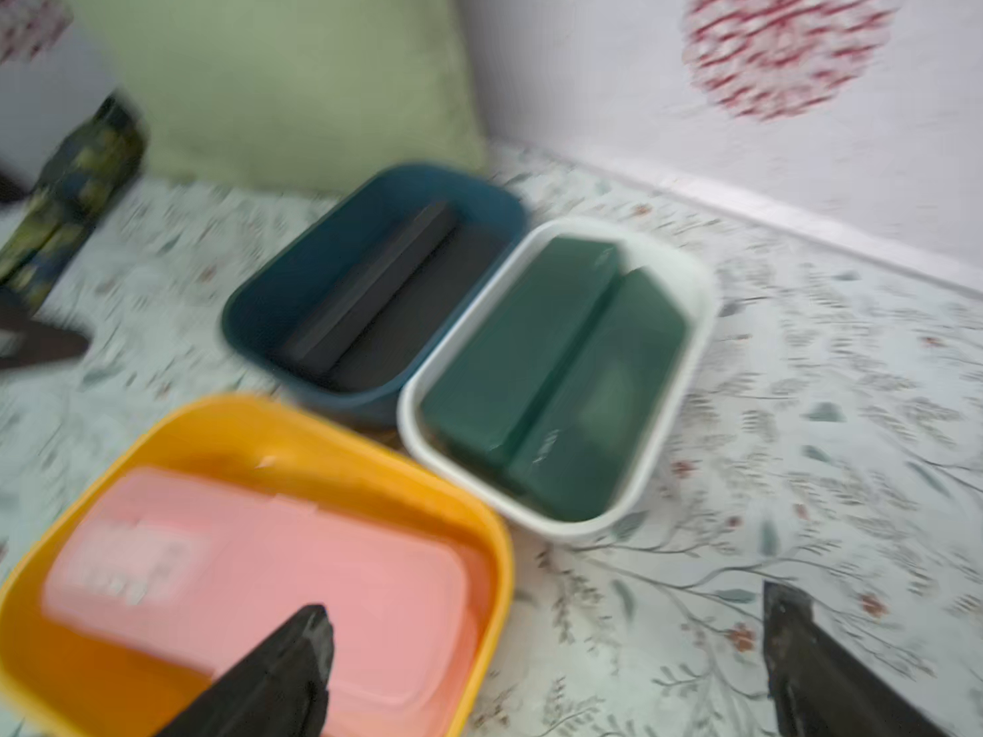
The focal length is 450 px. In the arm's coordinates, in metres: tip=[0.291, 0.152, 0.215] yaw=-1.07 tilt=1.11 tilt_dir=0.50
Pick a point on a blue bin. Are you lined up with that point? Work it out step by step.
Blue bin: at (270, 304)
Spot straight below the gripper: (545, 699)
Error right in the image ≈ -0.225 m
Error up in the image ≈ 0.242 m
Image right, in the arm's axes = (cos(yaw), sin(yaw)) = (cos(-1.07), sin(-1.07)) = (0.480, -0.877)
Image up, in the arm's axes = (-sin(yaw), cos(yaw)) = (0.877, 0.480)
Move = error right * image right + error up * image up = -0.225 * (0.480, -0.877) + 0.242 * (0.877, 0.480) = (0.104, 0.313) m
Target = tip + move = (0.291, 0.152) + (0.104, 0.313) = (0.395, 0.465) m
Length of the move = sqrt(0.104^2 + 0.313^2) = 0.330 m
Lined up (within 0.02 m)? 0.330 >= 0.02, so no
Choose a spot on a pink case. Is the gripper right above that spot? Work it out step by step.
Pink case: at (190, 562)
Spot straight below the gripper: (545, 699)
Error right in the image ≈ -0.194 m
Error up in the image ≈ 0.053 m
Image right, in the arm's axes = (cos(yaw), sin(yaw)) = (cos(-1.07), sin(-1.07)) = (0.480, -0.877)
Image up, in the arm's axes = (-sin(yaw), cos(yaw)) = (0.877, 0.480)
Move = error right * image right + error up * image up = -0.194 * (0.480, -0.877) + 0.053 * (0.877, 0.480) = (-0.047, 0.196) m
Target = tip + move = (0.291, 0.152) + (-0.047, 0.196) = (0.244, 0.348) m
Length of the move = sqrt((-0.047)^2 + 0.196^2) = 0.202 m
Lined up (within 0.02 m)? 0.202 >= 0.02, so no
